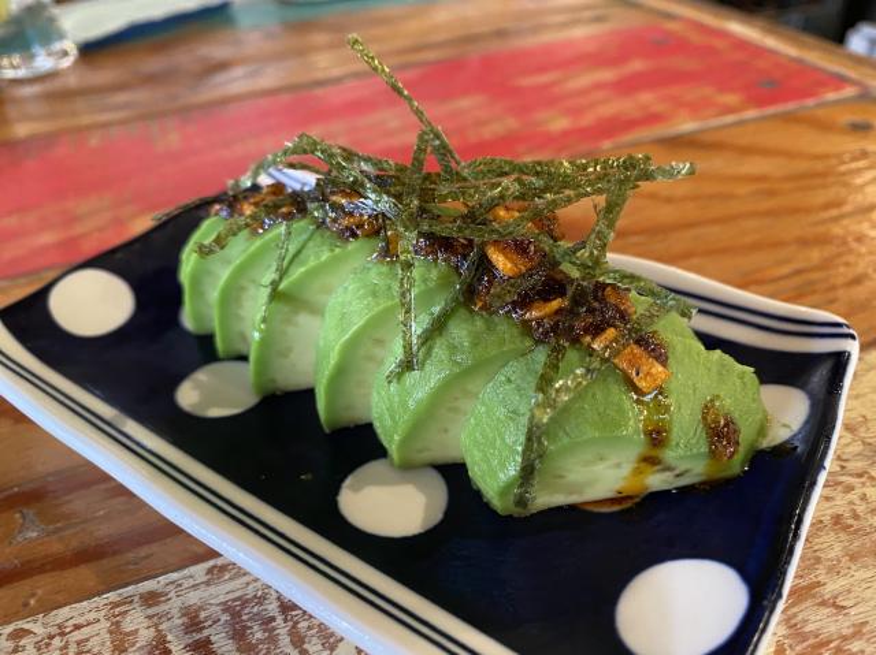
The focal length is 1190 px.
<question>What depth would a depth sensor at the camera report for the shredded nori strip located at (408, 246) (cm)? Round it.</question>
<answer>23 centimetres</answer>
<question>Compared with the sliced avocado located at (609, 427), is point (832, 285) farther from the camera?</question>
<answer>Yes</answer>
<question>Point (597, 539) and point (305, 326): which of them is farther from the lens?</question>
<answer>Point (305, 326)</answer>
